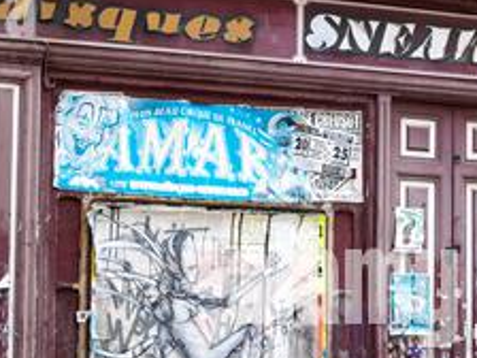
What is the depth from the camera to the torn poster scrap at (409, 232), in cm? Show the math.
Edge pixels: (409, 206), (409, 251)
True size parallel to the image plane ~ 27.9 cm
Size in pixels = 251 - 206 = 45 px
Focal length ~ 1270 px
Depth = focal length * true size / size in pixels = 1270 * 27.9 / 45 = 787.4 cm
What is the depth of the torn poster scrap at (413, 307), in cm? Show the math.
Edge pixels: (411, 271), (411, 335)
True size parallel to the image plane ~ 40.0 cm
Size in pixels = 335 - 271 = 64 px
Depth = focal length * true size / size in pixels = 1270 * 40.0 / 64 = 793.8 cm
